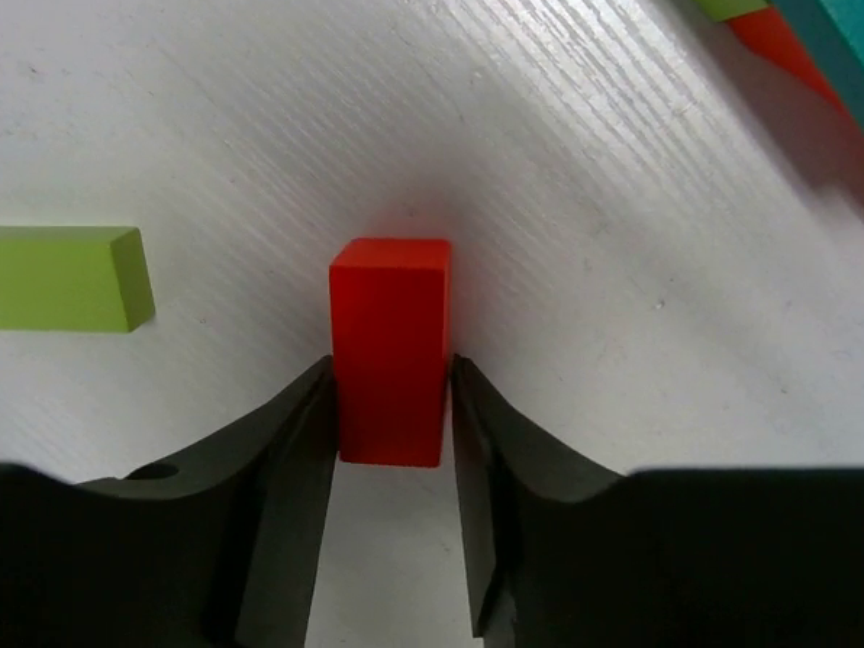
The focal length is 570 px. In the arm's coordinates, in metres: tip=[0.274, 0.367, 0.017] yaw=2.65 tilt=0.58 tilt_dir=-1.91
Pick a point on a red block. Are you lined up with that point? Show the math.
Red block: at (387, 352)
Going straight down, the gripper lands at: (396, 371)
Gap right in the image ≈ 0.001 m
Gap up in the image ≈ 0.014 m
Image right, in the arm's axes = (cos(yaw), sin(yaw)) = (cos(2.65), sin(2.65)) = (-0.882, 0.472)
Image up, in the arm's axes = (-sin(yaw), cos(yaw)) = (-0.472, -0.882)
Move = gap right · image right + gap up · image up = 0.001 · (-0.882, 0.472) + 0.014 · (-0.472, -0.882) = (-0.007, -0.012) m
Target = tip + move = (0.274, 0.367) + (-0.007, -0.012) = (0.267, 0.355) m
Length of the move = √((-0.007)² + (-0.012)²) = 0.014 m
Lined up (within 0.02 m)? 0.014 < 0.02, so yes
